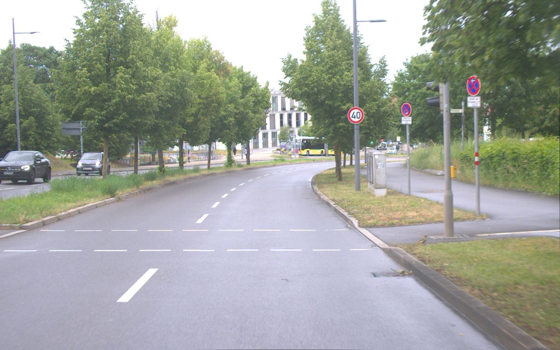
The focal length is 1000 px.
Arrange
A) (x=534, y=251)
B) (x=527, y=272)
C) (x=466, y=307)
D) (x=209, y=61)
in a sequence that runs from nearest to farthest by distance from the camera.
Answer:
(x=466, y=307) → (x=527, y=272) → (x=534, y=251) → (x=209, y=61)

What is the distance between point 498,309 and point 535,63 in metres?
2.71

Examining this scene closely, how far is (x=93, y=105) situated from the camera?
38.2 meters

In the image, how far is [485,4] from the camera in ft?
28.9

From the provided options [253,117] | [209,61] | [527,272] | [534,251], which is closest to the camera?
[527,272]

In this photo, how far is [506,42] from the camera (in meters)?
8.38

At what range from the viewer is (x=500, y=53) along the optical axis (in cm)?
840

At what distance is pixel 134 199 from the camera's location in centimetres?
3237

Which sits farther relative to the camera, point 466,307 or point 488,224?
point 488,224

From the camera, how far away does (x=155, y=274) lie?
12986 mm

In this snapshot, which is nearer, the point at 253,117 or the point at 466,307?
the point at 466,307

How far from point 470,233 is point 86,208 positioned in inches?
441

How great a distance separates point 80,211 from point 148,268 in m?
11.4

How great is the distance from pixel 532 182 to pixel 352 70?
1431cm

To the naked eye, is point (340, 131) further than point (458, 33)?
Yes

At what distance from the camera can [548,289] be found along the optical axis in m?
10.6

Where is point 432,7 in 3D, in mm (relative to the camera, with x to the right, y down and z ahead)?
(1626, -1709, 10487)

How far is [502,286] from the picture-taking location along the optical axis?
35.7ft

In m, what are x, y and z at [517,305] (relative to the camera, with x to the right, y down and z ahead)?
(2.27, 1.26, 9.47)

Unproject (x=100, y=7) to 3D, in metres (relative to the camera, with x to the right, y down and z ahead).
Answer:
(-6.82, -6.25, 38.34)

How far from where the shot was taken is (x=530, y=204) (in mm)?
24256

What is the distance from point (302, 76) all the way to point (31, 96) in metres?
31.4

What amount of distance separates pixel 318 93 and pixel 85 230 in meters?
25.4
